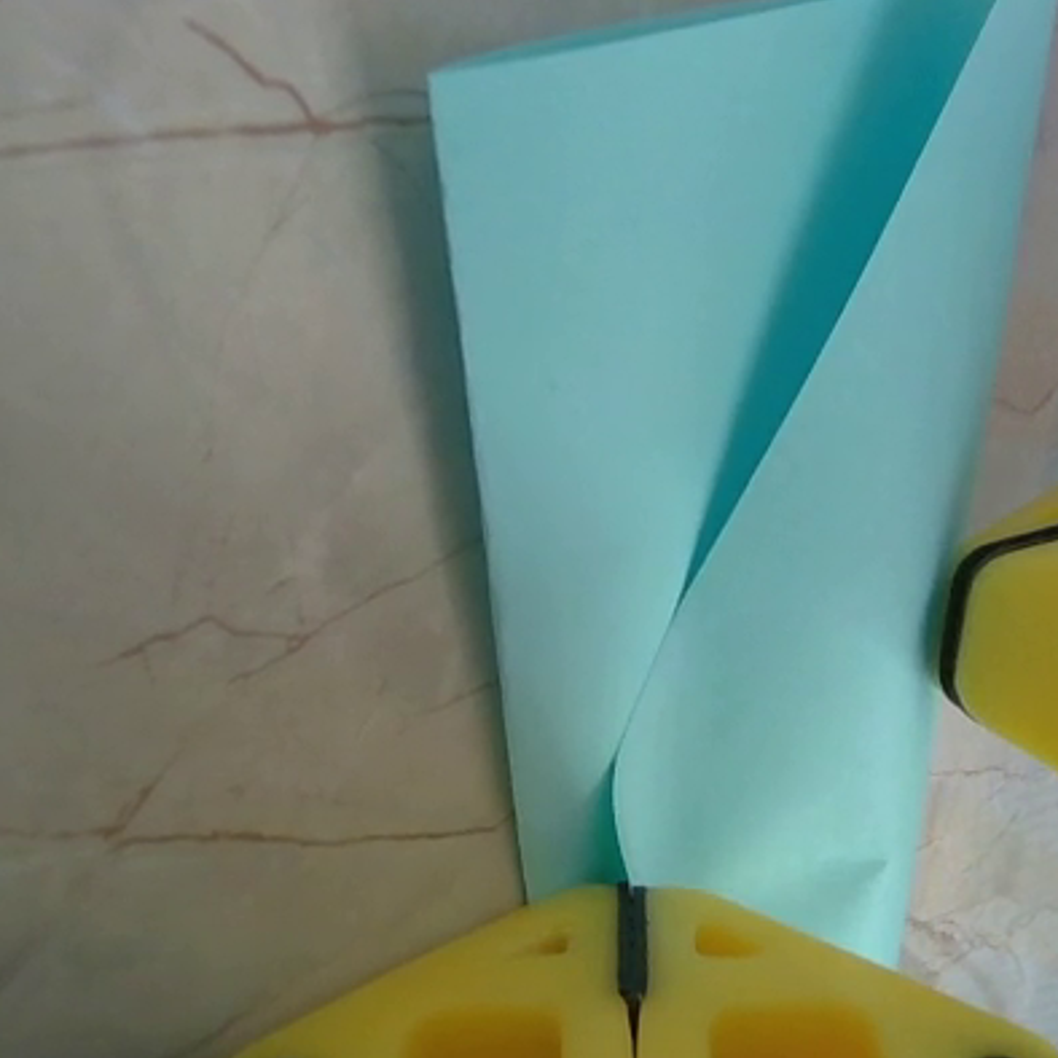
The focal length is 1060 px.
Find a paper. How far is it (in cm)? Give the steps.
Pixel: (734, 224)
Endpoints: (606, 878), (750, 7)
Size in the image = √((750 - 606)² + (878 - 7)²) = 883 px
True size ≈ 7.0 cm
Depth = focal length · true size / size in the image = 1060 · 7.0 / 883 = 8.4 cm
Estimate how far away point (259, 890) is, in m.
0.065
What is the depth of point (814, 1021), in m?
0.071
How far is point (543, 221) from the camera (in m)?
0.067
